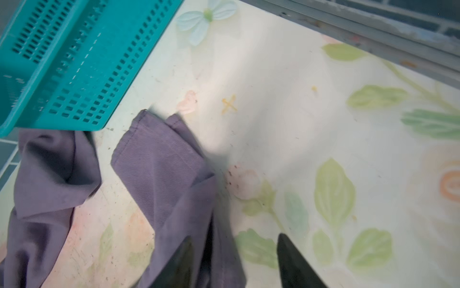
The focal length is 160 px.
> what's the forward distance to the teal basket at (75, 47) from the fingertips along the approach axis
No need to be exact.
~0.17 metres
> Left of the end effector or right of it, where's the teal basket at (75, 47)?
Left
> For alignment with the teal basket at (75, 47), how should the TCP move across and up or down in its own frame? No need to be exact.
0.19 metres left and 0.10 metres up
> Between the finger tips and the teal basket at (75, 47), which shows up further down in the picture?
The finger tips
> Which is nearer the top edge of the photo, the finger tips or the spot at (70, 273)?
The finger tips
